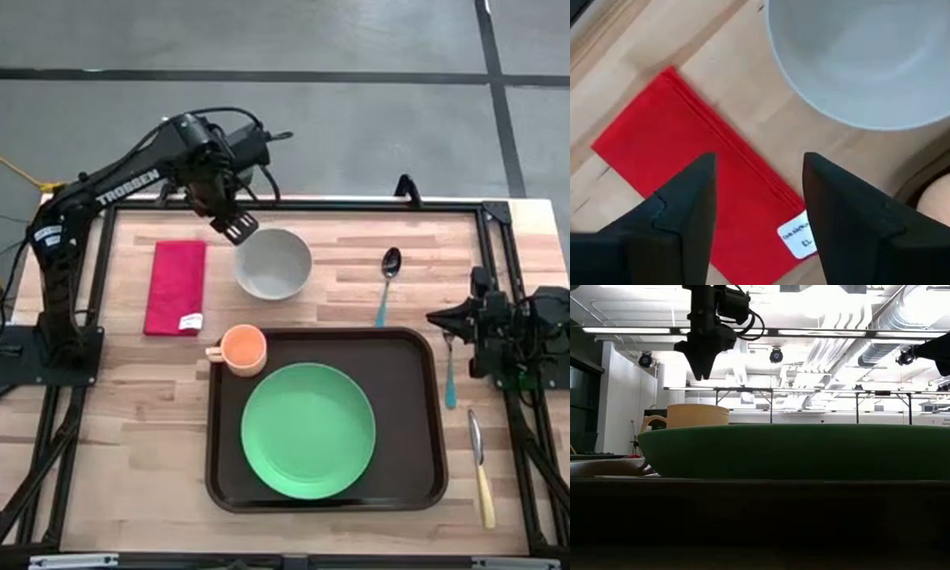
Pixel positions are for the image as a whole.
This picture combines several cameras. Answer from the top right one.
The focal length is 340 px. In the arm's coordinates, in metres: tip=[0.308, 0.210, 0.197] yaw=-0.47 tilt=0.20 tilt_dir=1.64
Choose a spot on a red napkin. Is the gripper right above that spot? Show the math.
Red napkin: pixel (680, 156)
Spot straight below the gripper: (768, 94)
Offset right in the image ≈ -0.081 m
Offset up in the image ≈ -0.059 m
Image right, in the arm's axes = (cos(yaw), sin(yaw)) = (cos(-0.47), sin(-0.47)) = (0.892, -0.453)
Image up, in the arm's axes = (-sin(yaw), cos(yaw)) = (0.453, 0.892)
Move = offset right * image right + offset up * image up = -0.081 * (0.892, -0.453) + (-0.059) * (0.453, 0.892) = (-0.099, -0.016) m
Target = tip + move = (0.308, 0.210) + (-0.099, -0.016) = (0.209, 0.194) m
Distance to move = sqrt((-0.099)^2 + (-0.016)^2) = 0.100 m
Lined up (within 0.02 m)? 0.100 >= 0.02, so no
